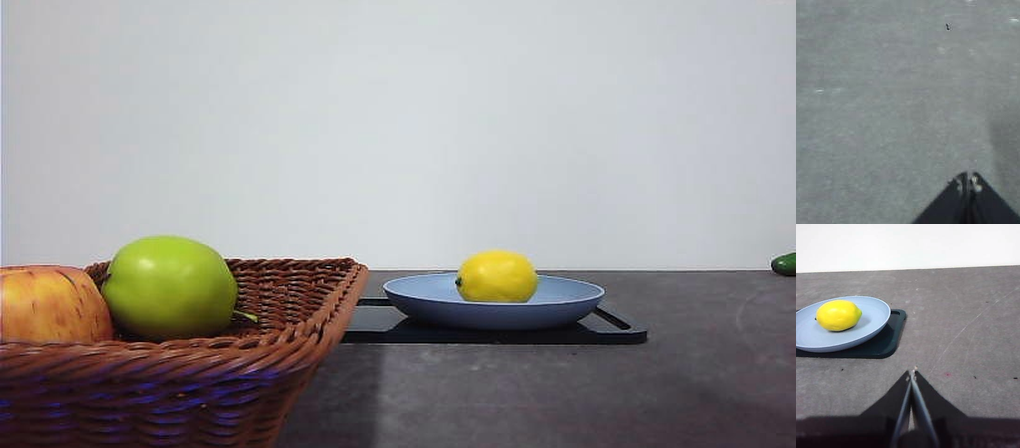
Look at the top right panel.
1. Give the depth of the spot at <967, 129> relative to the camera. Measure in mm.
344
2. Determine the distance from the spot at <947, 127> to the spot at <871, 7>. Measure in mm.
263
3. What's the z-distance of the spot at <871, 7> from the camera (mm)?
561
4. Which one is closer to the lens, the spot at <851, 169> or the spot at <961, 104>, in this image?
spot at <851, 169>
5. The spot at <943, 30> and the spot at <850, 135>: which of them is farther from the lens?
spot at <943, 30>
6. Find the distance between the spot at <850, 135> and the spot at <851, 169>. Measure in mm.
38
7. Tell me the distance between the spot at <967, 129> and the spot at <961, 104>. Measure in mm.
35
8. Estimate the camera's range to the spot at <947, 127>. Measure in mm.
351
